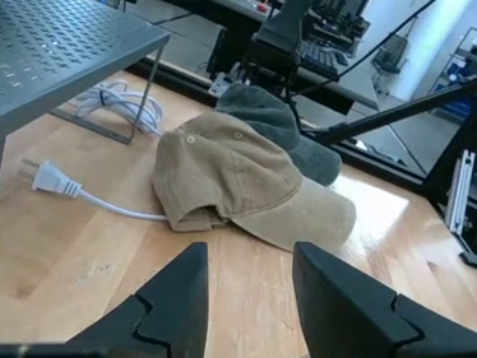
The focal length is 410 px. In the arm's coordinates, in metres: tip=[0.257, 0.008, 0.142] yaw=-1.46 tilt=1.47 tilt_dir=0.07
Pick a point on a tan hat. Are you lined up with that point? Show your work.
Tan hat: pixel (228, 177)
Where the gripper would land if lowered straight down: below the picture
Offset right in the picture ≈ 0.040 m
Offset up in the picture ≈ 0.254 m
Picture right, in the arm's axes = (cos(yaw), sin(yaw)) = (cos(-1.46), sin(-1.46)) = (0.111, -0.994)
Picture up, in the arm's axes = (-sin(yaw), cos(yaw)) = (0.994, 0.111)
Move = offset right * picture right + offset up * picture up = 0.040 * (0.111, -0.994) + 0.254 * (0.994, 0.111) = (0.257, -0.012) m
New position = tip + move = (0.257, 0.008) + (0.257, -0.012) = (0.514, -0.004) m
Length of the move = sqrt(0.257^2 + (-0.012)^2) = 0.257 m
Lined up (within 0.02 m)? 0.257 >= 0.02, so no
